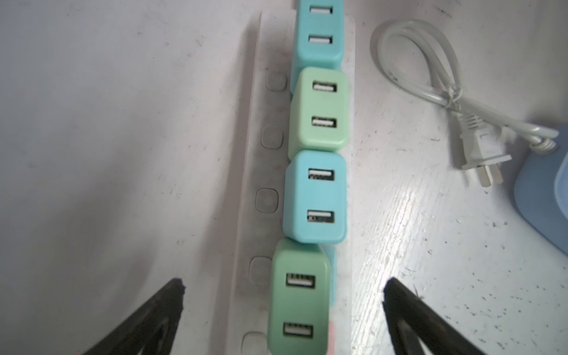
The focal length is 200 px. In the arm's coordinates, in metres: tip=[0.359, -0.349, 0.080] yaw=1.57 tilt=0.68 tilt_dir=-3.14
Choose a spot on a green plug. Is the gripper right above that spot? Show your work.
Green plug: at (299, 295)
Spot straight below the gripper: (281, 288)
Gap right in the picture ~ 0.008 m
Gap up in the picture ~ 0.001 m
Picture right, in the arm's axes = (cos(yaw), sin(yaw)) = (cos(1.57), sin(1.57)) = (0.001, 1.000)
Picture up, in the arm's axes = (-sin(yaw), cos(yaw)) = (-1.000, 0.001)
Move = gap right * picture right + gap up * picture up = 0.008 * (0.001, 1.000) + 0.001 * (-1.000, 0.001) = (-0.001, 0.008) m
Target = tip + move = (0.359, -0.349) + (-0.001, 0.008) = (0.358, -0.341) m
Distance to move = sqrt((-0.001)**2 + 0.008**2) = 0.008 m
Lined up (within 0.02 m)? 0.008 < 0.02, so yes
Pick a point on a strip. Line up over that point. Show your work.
Strip: at (267, 166)
Spot straight below the gripper: (281, 288)
Gap right in the picture ~ -0.009 m
Gap up in the picture ~ 0.064 m
Picture right, in the arm's axes = (cos(yaw), sin(yaw)) = (cos(1.57), sin(1.57)) = (0.001, 1.000)
Picture up, in the arm's axes = (-sin(yaw), cos(yaw)) = (-1.000, 0.001)
Move = gap right * picture right + gap up * picture up = -0.009 * (0.001, 1.000) + 0.064 * (-1.000, 0.001) = (-0.064, -0.009) m
Target = tip + move = (0.359, -0.349) + (-0.064, -0.009) = (0.295, -0.358) m
Distance to move = sqrt((-0.064)**2 + (-0.009)**2) = 0.065 m
Lined up before moving (within 0.02 m)? 0.065 >= 0.02, so no
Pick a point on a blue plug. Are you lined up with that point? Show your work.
Blue plug: at (315, 197)
Spot straight below the gripper: (281, 288)
Gap right in the picture ~ 0.016 m
Gap up in the picture ~ 0.039 m
Picture right, in the arm's axes = (cos(yaw), sin(yaw)) = (cos(1.57), sin(1.57)) = (0.001, 1.000)
Picture up, in the arm's axes = (-sin(yaw), cos(yaw)) = (-1.000, 0.001)
Move = gap right * picture right + gap up * picture up = 0.016 * (0.001, 1.000) + 0.039 * (-1.000, 0.001) = (-0.039, 0.016) m
Target = tip + move = (0.359, -0.349) + (-0.039, 0.016) = (0.320, -0.333) m
Distance to move = sqrt((-0.039)**2 + 0.016**2) = 0.042 m
Lined up (within 0.02 m)? 0.042 >= 0.02, so no
